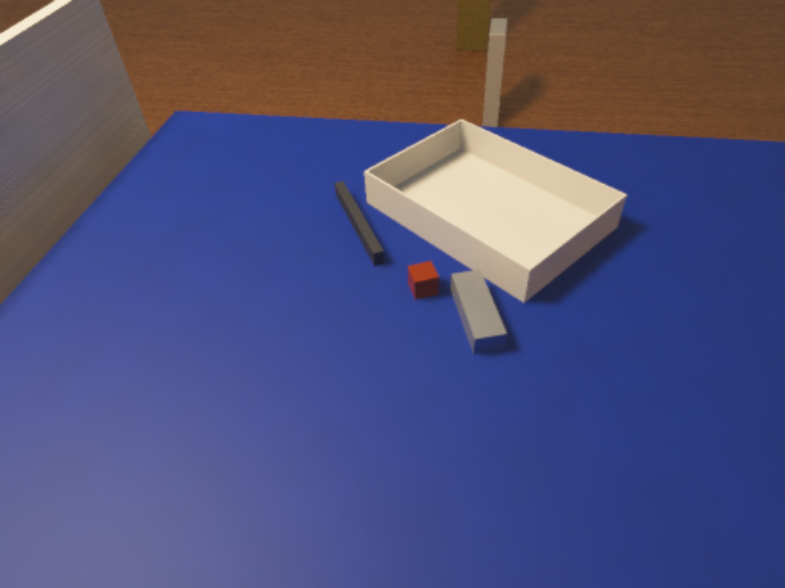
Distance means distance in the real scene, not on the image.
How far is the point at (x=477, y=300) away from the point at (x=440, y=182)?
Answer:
0.205 m
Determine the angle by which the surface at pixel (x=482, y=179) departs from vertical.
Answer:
90 degrees
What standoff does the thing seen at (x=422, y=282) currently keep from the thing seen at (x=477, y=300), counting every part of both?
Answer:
0.012 m
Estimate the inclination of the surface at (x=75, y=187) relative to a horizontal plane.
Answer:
90 degrees
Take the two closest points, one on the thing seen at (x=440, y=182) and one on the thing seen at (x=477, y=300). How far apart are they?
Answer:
0.012 m
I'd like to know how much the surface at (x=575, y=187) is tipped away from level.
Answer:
90 degrees
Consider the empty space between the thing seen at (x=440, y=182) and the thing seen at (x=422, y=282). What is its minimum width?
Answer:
0.036 m
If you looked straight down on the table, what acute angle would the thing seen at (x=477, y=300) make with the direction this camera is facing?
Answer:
7 degrees
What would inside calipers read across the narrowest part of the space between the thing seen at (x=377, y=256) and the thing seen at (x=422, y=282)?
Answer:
0.037 m
